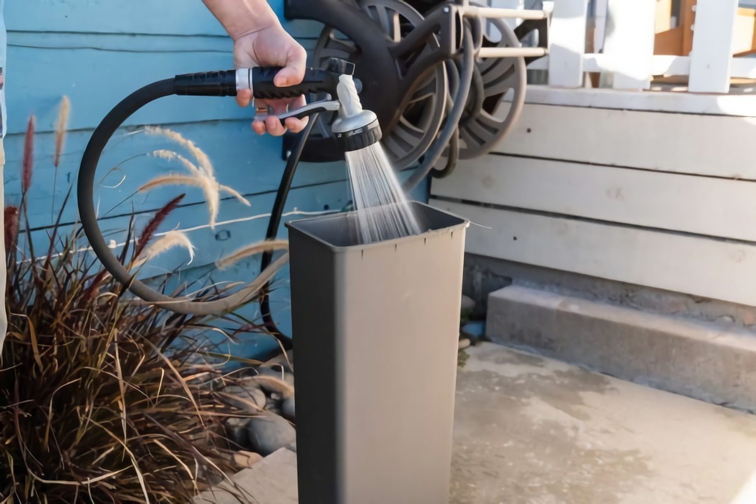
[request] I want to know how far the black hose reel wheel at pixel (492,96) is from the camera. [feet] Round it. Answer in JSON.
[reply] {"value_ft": 7}
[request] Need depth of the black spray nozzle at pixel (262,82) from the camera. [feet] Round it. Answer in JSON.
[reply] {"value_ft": 4}
